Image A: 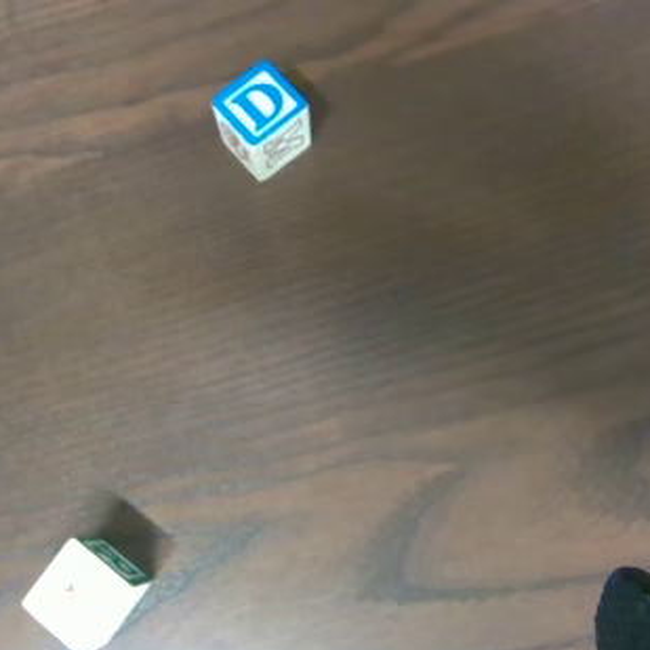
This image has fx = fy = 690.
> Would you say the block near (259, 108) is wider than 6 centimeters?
No
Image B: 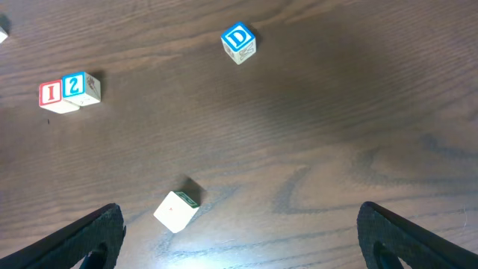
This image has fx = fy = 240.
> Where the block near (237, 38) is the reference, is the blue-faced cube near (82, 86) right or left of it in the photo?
Left
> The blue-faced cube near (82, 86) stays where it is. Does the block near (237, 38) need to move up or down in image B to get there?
Down
